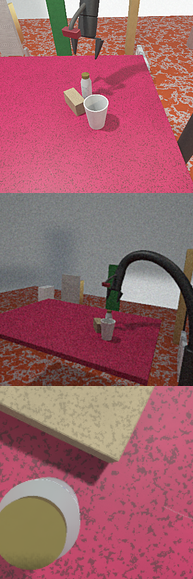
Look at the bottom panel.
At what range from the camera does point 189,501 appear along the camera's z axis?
0.890ft

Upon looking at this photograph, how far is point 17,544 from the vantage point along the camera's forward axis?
149mm

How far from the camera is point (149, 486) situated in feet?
0.883

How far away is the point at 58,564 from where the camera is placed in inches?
10.52
